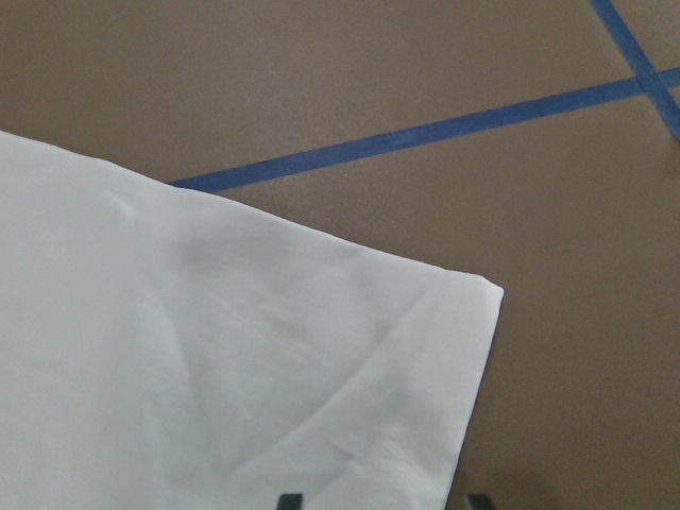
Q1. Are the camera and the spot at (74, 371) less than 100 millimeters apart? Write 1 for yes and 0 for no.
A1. 0

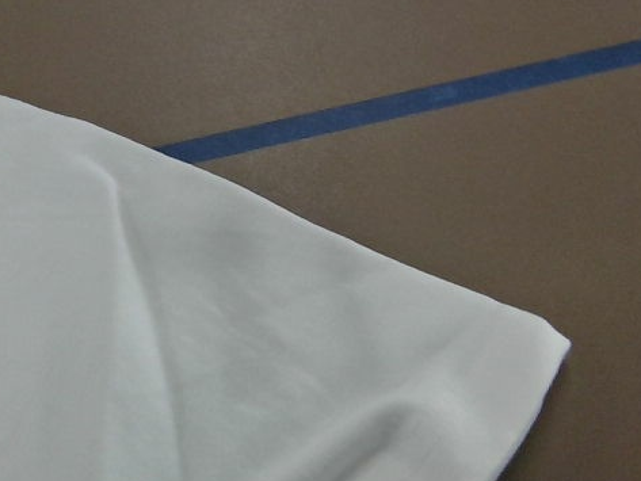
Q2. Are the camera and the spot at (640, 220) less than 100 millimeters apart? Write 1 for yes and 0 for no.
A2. 0

